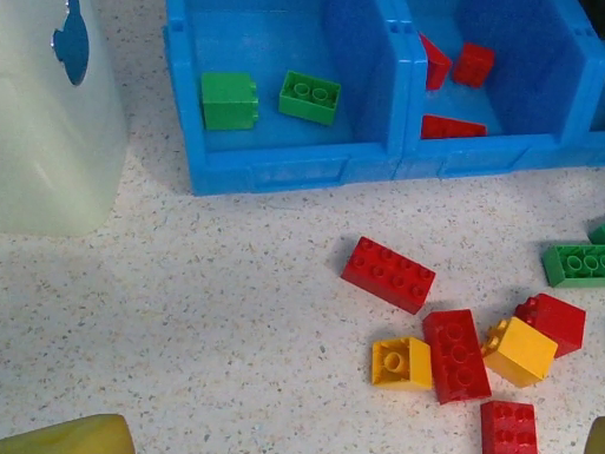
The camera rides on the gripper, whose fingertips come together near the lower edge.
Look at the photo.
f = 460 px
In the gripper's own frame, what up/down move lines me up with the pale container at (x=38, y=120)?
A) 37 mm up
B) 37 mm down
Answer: A)
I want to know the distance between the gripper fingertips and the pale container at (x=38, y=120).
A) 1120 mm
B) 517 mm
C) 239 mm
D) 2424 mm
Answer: C)
